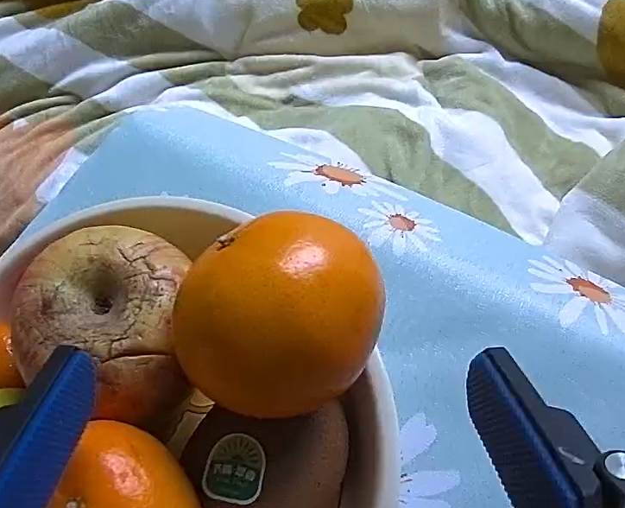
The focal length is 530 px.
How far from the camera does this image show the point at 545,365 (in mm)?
180

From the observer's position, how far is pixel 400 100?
477mm

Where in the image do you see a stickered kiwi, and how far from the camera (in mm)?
[268, 480], 140 mm

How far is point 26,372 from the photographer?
147 mm

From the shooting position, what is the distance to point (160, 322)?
0.153m

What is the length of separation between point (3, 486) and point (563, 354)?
0.181 meters

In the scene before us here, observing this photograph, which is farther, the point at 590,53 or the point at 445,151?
the point at 590,53

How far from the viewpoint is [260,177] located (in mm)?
250

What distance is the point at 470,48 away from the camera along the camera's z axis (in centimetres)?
50.1

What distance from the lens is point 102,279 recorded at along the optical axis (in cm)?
15.9

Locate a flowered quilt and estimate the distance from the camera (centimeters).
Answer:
(449, 14), 50.0 centimeters

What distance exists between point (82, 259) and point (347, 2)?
0.469 metres

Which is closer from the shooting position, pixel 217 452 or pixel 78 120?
pixel 217 452

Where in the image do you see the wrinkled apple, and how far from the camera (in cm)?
(95, 299), 15.7 cm

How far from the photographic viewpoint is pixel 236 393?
13.2 cm

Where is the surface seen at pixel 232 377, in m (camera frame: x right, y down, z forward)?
(-0.020, 0.031, 0.130)

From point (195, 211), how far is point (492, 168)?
279mm

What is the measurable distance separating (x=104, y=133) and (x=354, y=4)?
1.020ft

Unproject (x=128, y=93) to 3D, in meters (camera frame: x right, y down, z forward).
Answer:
(-0.216, -0.187, 0.578)

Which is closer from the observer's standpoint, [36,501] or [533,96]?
[36,501]
